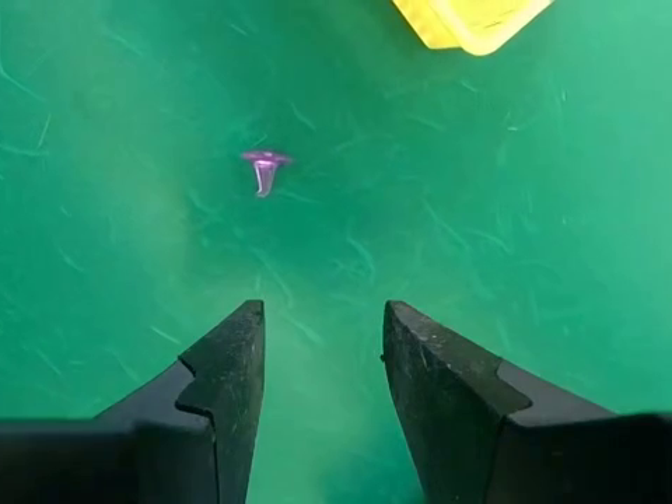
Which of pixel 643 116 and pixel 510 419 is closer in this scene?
pixel 510 419

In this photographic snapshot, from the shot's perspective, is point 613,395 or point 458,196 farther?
point 613,395

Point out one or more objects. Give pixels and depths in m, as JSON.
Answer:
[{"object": "small purple witch hat", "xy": [263, 168], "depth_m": 0.220}]

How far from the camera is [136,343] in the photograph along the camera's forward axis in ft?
0.742

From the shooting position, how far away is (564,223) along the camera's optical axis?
24.4 centimetres

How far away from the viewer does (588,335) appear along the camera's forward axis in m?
0.255

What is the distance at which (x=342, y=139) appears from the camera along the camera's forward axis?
224 mm

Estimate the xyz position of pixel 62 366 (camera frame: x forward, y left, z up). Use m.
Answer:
(0.223, 0.141, -0.059)

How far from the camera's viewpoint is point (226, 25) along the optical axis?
0.210 metres

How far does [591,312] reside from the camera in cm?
25.3

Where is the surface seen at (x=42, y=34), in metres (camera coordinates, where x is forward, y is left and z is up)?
(0.200, 0.137, 0.102)

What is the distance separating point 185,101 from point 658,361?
0.283m

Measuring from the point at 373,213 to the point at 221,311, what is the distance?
0.091 m

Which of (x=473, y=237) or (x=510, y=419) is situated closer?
(x=510, y=419)

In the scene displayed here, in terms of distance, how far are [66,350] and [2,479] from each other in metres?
0.223

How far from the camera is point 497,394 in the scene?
0.067 meters

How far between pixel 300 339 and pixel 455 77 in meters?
0.150

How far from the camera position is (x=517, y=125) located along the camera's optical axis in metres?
0.233
